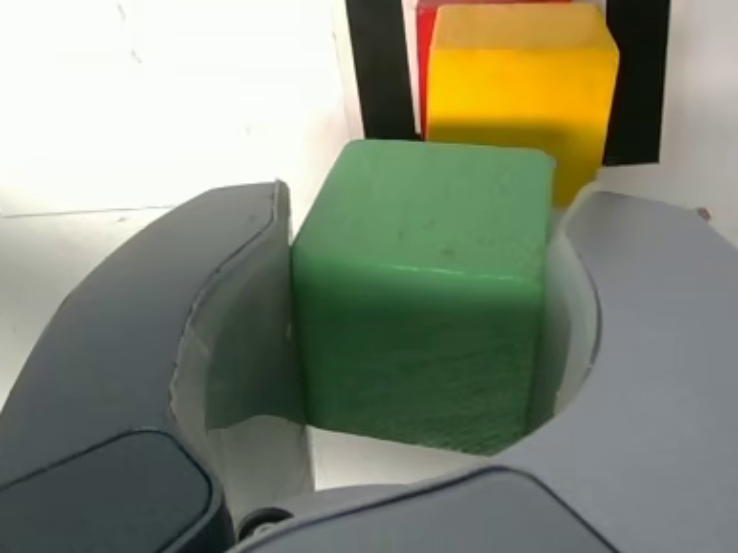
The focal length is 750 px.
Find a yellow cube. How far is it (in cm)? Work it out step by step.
Position in the image: (519, 73)
Opposite edges: (429, 81), (609, 111)
Size in pixels = √((609 - 429)² + (111 - 81)²) = 182 px
Real size ≈ 3.9 cm
Distance = focal length × real size / size in pixels = 750 × 3.9 / 182 = 16.1 cm
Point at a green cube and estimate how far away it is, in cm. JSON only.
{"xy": [421, 242], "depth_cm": 11.7}
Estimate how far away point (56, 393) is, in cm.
8.3
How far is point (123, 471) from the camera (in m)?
0.072
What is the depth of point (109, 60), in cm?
26.9
